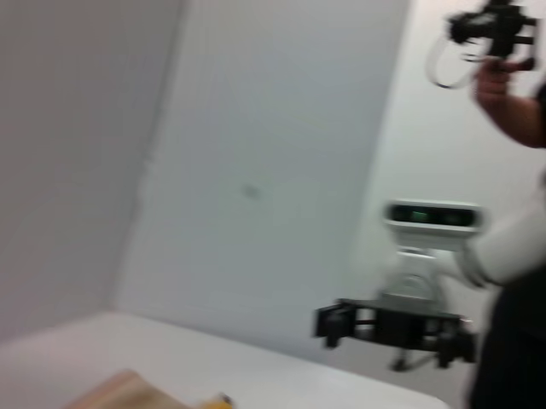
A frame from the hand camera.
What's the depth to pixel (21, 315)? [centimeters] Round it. ~73 centimeters.
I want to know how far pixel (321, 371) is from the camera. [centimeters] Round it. ~82 centimeters.
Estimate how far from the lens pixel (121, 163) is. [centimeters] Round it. ~92 centimeters.
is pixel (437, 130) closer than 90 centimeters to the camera No.
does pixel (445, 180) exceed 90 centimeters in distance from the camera Yes.
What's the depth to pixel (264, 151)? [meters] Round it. ~0.93 meters.
